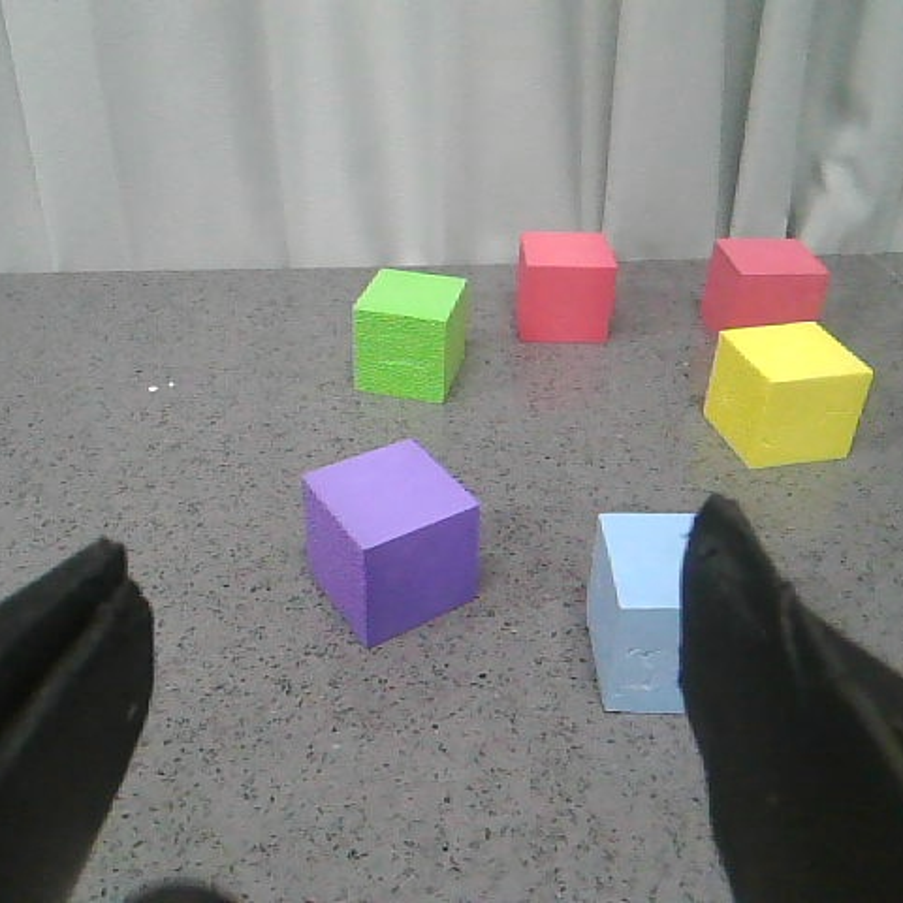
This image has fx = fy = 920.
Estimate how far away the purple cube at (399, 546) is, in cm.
42.1
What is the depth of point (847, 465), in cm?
53.6
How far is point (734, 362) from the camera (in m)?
0.534
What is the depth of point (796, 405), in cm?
51.2
